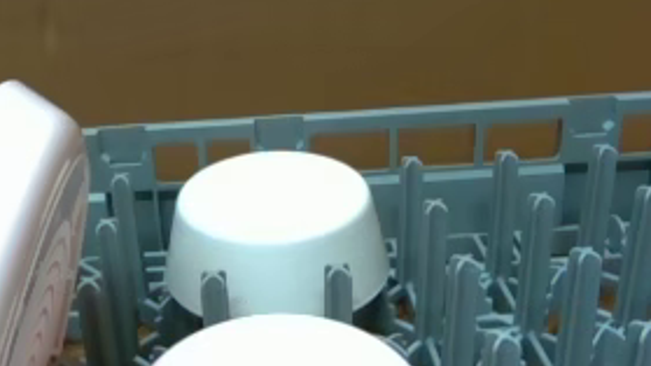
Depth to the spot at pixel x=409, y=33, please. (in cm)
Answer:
about 58.7 centimeters
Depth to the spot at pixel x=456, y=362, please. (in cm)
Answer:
about 34.2 centimeters
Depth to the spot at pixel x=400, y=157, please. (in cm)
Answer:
about 47.2 centimeters
